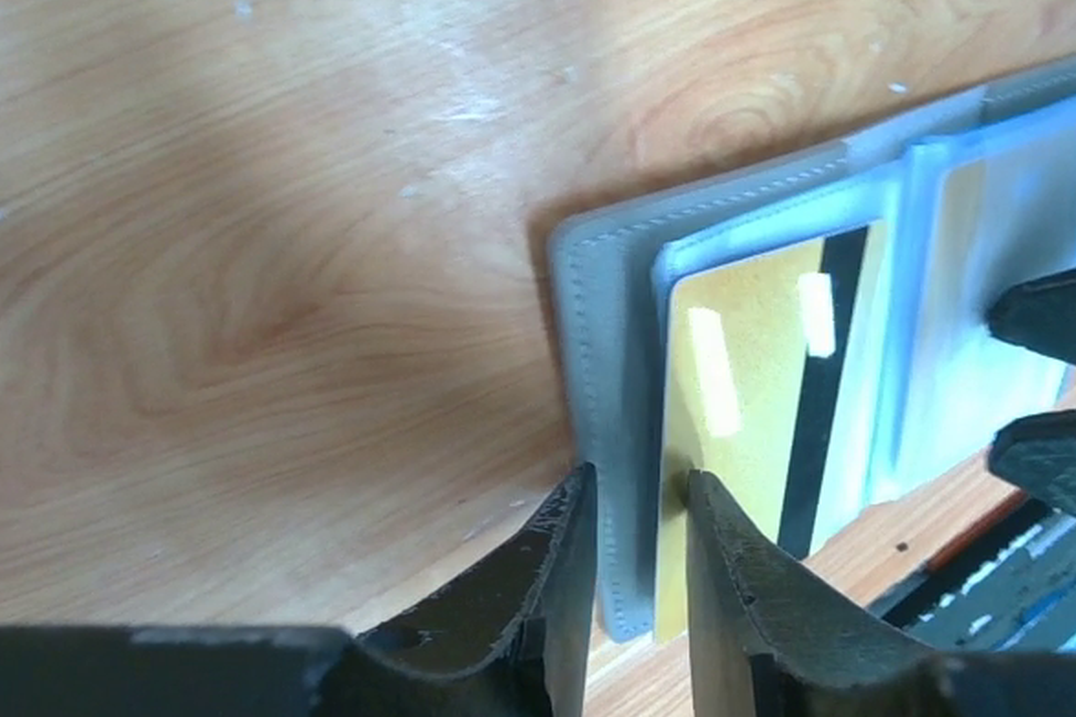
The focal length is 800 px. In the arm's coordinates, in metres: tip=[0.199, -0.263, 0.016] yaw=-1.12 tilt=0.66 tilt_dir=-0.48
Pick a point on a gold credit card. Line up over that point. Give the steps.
Gold credit card: pixel (778, 330)
Going straight down, the gripper lands at: (625, 471)
Error right in the picture ≈ 0.032 m
Error up in the picture ≈ 0.025 m
Picture right, in the arm's axes = (cos(yaw), sin(yaw)) = (cos(-1.12), sin(-1.12)) = (0.436, -0.900)
Picture up, in the arm's axes = (-sin(yaw), cos(yaw)) = (0.900, 0.436)
Move = error right × picture right + error up × picture up = 0.032 × (0.436, -0.900) + 0.025 × (0.900, 0.436) = (0.036, -0.018) m
Goal = tip + move = (0.199, -0.263) + (0.036, -0.018) = (0.235, -0.281) m
Length of the move = √(0.036² + (-0.018)²) = 0.040 m
Lined up to begin with (within 0.02 m)? 0.040 ≥ 0.02, so no
